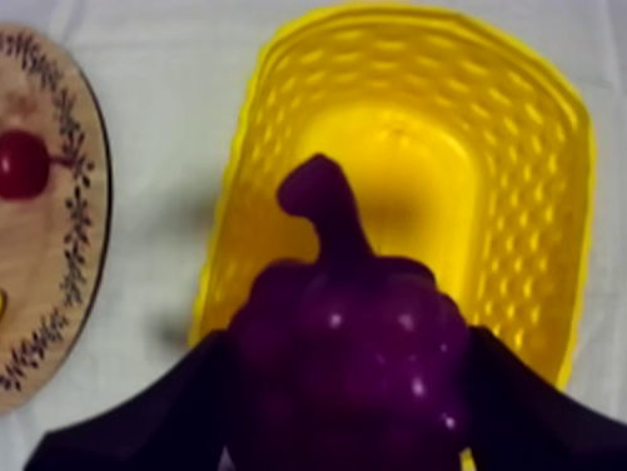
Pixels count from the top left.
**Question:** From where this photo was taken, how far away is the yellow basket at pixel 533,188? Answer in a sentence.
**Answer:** The distance from the camera to the yellow basket at pixel 533,188 is 270 mm.

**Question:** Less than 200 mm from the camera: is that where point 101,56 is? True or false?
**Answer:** false

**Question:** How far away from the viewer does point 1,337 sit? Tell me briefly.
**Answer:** The camera sees point 1,337 at a depth of 293 mm.

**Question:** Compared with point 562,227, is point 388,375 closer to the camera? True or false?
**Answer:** true

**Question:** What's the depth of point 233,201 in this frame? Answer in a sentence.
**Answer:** As far as I can tell, point 233,201 is 218 mm from the camera.

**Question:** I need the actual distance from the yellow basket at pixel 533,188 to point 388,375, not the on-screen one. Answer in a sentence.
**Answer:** The yellow basket at pixel 533,188 and point 388,375 are 217 mm apart.

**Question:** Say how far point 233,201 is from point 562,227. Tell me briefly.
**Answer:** The distance separating point 233,201 and point 562,227 is roughly 171 mm.

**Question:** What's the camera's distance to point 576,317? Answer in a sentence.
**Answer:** Seen from the camera, point 576,317 lies at a depth of 205 mm.

